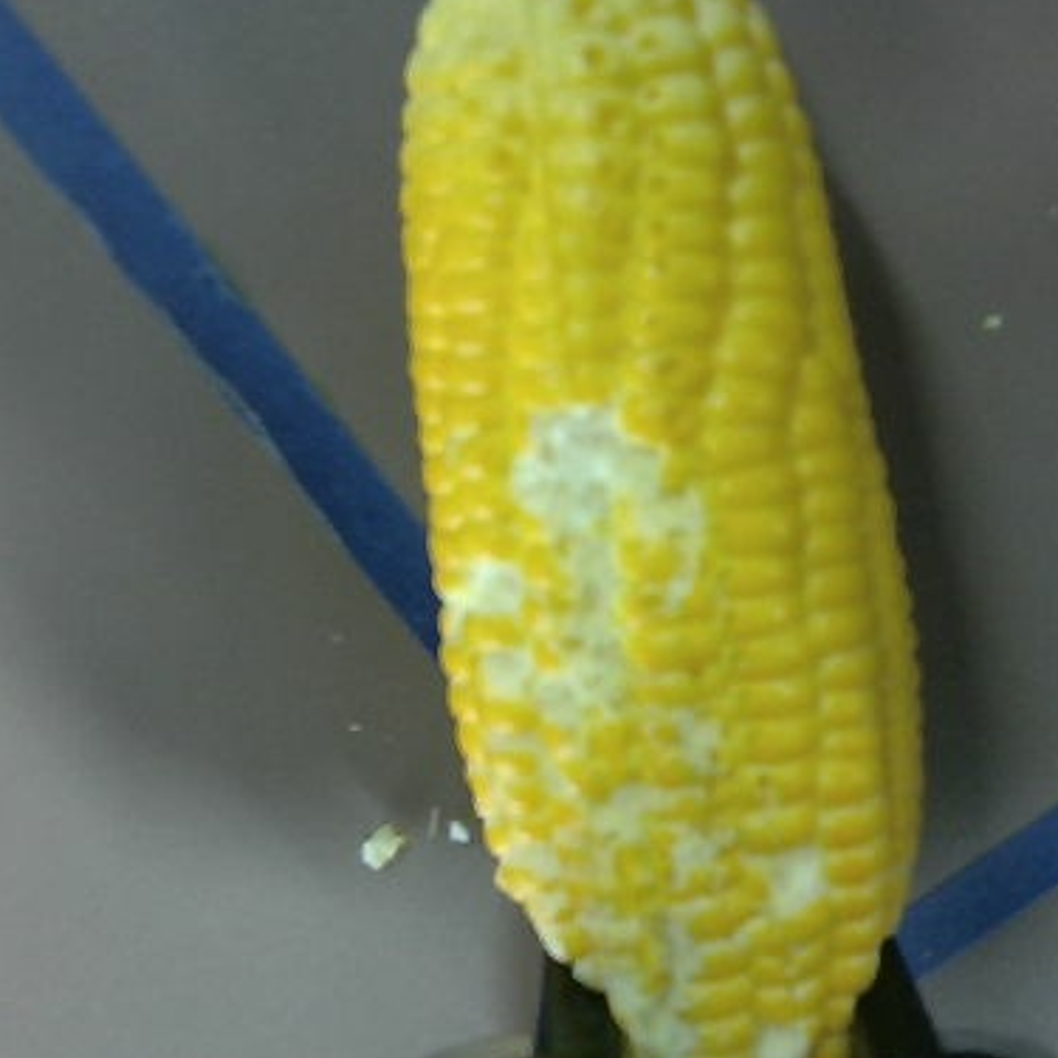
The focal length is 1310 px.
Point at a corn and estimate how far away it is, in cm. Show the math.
Pixel: (670, 576)
Edges: (429, 527), (880, 476)
Apparent size = √((880 − 429)² + (527 − 476)²) = 454 px
Actual size ≈ 4.3 cm
Distance from the camera = focal length × actual size ÷ apparent size = 1310 × 4.3 ÷ 454 = 12.4 cm
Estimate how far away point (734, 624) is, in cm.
11.5
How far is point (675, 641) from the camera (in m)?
0.12
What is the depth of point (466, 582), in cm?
12.1
